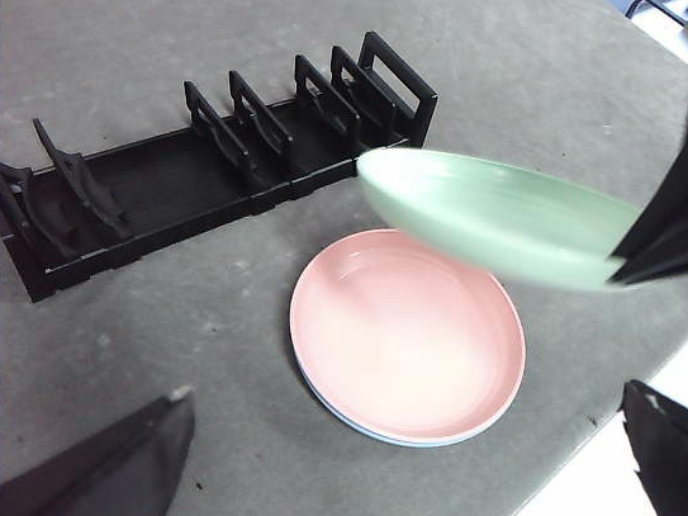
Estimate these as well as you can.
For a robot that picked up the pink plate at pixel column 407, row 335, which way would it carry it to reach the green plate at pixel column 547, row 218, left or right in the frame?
Right.
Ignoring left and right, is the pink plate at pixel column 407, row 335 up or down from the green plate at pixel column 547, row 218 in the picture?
Down.
